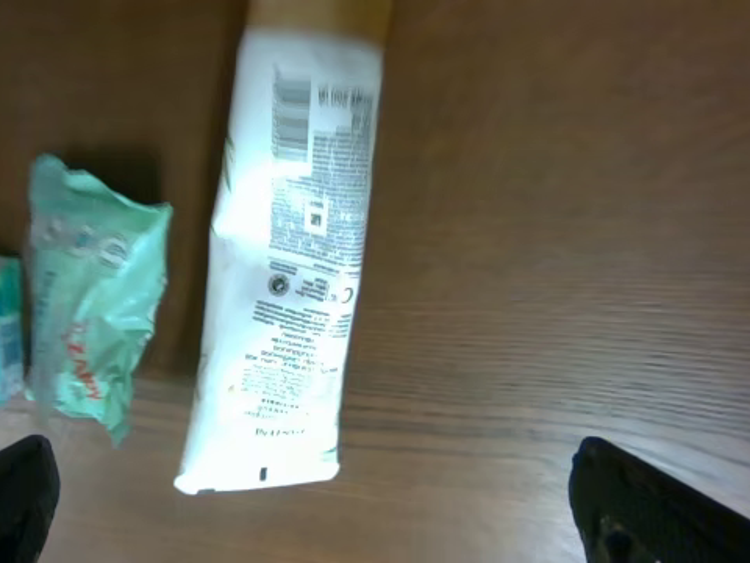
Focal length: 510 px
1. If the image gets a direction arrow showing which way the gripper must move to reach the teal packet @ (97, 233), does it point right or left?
left
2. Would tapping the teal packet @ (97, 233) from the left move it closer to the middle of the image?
yes
